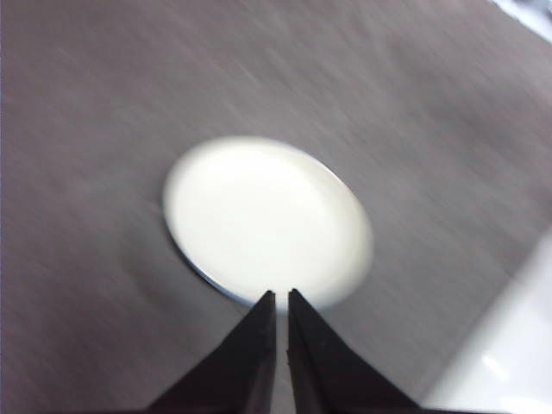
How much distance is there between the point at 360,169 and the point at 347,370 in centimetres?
44.9

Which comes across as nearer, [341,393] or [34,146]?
[341,393]

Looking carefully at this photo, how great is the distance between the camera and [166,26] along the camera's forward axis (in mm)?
604

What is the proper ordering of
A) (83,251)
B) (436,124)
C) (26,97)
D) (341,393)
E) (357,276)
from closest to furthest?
(341,393)
(83,251)
(357,276)
(26,97)
(436,124)

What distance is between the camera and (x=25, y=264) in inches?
13.90

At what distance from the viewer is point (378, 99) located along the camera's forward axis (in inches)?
23.92

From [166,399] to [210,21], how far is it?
2.178ft

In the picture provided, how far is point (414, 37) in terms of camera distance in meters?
0.74

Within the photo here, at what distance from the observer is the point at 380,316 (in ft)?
1.30

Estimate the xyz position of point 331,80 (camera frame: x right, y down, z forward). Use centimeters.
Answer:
(7.6, -19.8, 61.2)

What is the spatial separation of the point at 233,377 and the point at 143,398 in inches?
11.14

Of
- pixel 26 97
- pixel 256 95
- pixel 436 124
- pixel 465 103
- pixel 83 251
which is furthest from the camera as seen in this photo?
pixel 465 103

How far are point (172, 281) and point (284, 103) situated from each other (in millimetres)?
304

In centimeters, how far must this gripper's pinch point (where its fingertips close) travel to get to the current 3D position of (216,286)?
26.5

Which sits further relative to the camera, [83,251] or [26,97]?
[26,97]

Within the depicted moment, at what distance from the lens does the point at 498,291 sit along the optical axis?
17.53 inches

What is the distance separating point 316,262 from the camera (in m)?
0.41

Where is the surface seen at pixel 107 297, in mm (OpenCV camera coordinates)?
(-156, 81, 351)

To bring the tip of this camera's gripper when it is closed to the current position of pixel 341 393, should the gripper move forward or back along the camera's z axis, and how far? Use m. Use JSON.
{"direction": "back", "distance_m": 0.053}

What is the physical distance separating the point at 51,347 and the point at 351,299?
0.889 feet

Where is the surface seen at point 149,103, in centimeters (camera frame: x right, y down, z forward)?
(-17.0, -13.4, 50.3)

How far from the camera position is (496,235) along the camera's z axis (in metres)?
0.49

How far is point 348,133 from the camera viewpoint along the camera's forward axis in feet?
1.80

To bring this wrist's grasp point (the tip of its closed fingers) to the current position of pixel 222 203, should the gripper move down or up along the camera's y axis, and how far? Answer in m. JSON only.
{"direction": "up", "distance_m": 0.034}

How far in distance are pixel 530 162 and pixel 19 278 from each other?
0.67m

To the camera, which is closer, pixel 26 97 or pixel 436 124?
pixel 26 97

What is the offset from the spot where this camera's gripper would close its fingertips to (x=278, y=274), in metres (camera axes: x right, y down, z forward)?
(-0.005, 0.038, 0.269)
